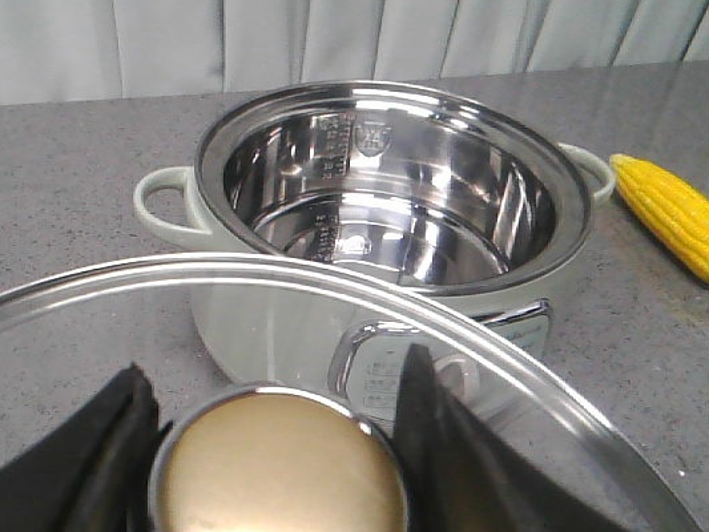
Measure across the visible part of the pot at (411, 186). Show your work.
True size ≈ 22.6 cm
Edge pixels: (205, 136), (579, 251)
Apparent size = sqrt((579 - 205)^2 + (251 - 136)^2) = 391 px
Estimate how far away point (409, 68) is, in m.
0.823
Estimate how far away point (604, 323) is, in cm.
49.6
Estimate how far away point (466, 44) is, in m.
0.826
